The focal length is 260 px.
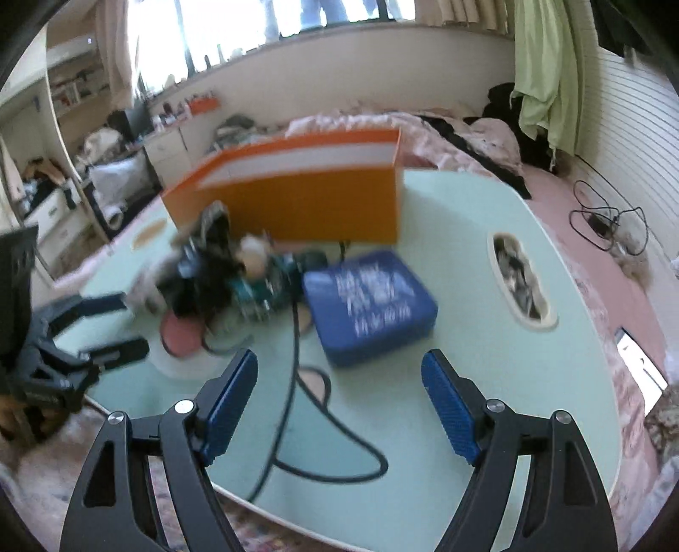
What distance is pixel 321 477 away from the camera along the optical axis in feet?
0.31

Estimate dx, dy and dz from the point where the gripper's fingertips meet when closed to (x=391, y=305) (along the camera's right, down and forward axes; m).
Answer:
(0.026, -0.027, 0.002)

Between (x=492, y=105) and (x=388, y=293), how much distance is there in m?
1.25

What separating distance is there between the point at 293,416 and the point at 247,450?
30 millimetres

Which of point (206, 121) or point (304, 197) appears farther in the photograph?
point (206, 121)

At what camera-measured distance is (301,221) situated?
0.652ft

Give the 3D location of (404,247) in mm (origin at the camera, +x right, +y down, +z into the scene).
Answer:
(51, -30, 195)

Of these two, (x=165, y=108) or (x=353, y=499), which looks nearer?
(x=353, y=499)

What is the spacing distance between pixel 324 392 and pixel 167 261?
0.499ft

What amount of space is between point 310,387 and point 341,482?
5.2cm

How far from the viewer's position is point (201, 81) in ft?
3.67

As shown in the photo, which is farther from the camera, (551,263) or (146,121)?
(146,121)

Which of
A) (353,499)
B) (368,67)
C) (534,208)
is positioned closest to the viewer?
(353,499)

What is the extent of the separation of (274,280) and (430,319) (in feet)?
0.32

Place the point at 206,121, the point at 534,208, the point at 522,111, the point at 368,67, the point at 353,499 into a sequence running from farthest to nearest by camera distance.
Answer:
1. the point at 206,121
2. the point at 368,67
3. the point at 522,111
4. the point at 534,208
5. the point at 353,499

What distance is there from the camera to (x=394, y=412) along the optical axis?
112mm

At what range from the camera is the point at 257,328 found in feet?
0.53

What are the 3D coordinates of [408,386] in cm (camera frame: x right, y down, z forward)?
(3.5, 5.0, 12.0)

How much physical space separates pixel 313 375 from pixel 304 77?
1497 millimetres

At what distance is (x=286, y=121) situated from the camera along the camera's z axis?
1.28 meters

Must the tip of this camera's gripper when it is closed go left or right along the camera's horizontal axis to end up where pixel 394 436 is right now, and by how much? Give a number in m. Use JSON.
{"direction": "right", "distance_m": 0.024}

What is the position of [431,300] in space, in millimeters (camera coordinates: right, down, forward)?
(49, 8, 131)

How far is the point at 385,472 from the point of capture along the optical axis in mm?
92

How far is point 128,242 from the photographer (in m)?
0.32

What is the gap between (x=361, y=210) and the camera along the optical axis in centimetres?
18.0

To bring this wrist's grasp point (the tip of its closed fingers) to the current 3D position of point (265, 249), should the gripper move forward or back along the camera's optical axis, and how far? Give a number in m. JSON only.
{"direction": "forward", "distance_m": 0.042}

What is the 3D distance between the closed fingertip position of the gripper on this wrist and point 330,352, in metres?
0.01
